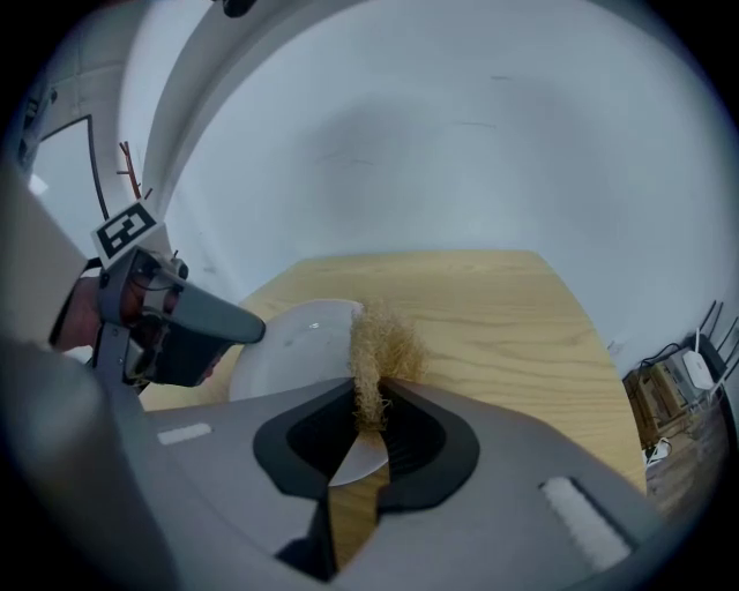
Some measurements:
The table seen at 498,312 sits 7 inches from the camera.
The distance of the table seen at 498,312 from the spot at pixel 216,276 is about 51 inches.
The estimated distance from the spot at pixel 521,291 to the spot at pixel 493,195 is 7 inches.
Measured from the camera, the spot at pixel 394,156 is 11 inches away.
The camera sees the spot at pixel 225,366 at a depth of 8 inches.
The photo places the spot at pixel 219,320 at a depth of 4 inches.
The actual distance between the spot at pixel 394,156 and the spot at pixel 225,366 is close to 18 inches.
